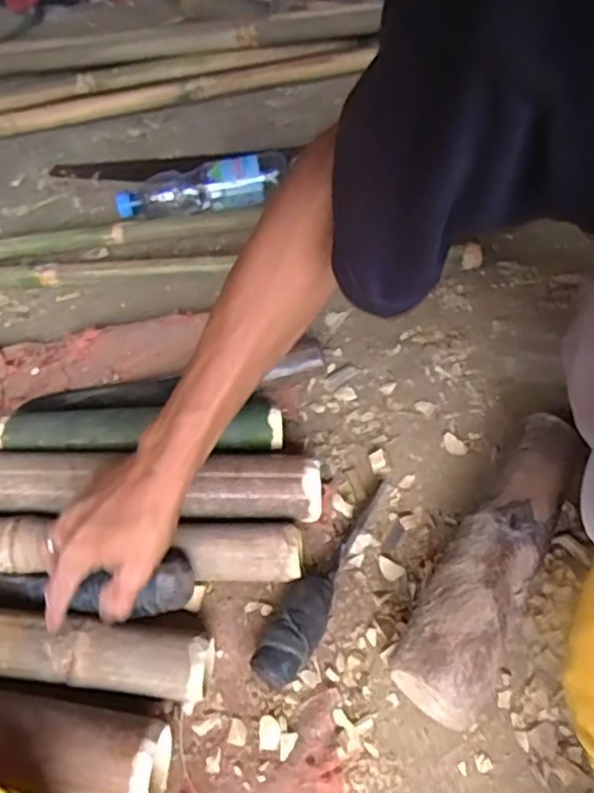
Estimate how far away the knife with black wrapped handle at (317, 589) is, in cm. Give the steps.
Edges: (381, 480), (275, 691)
Real size: about 19.8 cm
Apparent size = sqrt((381 - 275)^2 + (691 - 480)^2) = 236 px
Focal length: about 640 px
Distance from the camera = focal length * real size / apparent size = 640 * 19.8 / 236 = 53.7 cm
